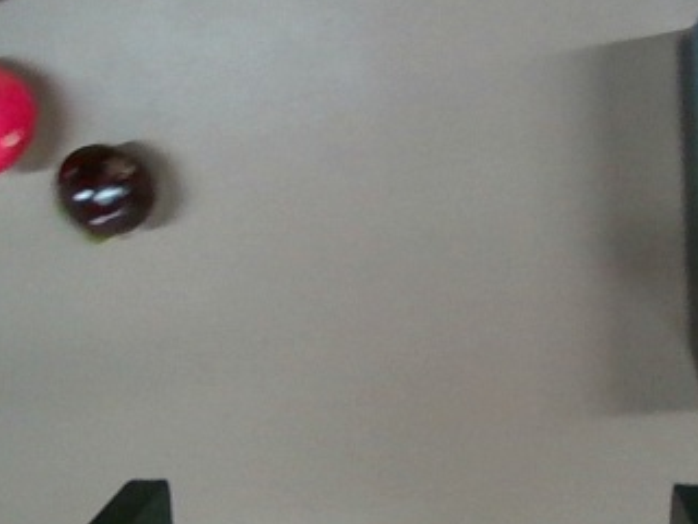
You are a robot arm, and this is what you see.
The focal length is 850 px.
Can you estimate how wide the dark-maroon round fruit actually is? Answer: 0.060 m.
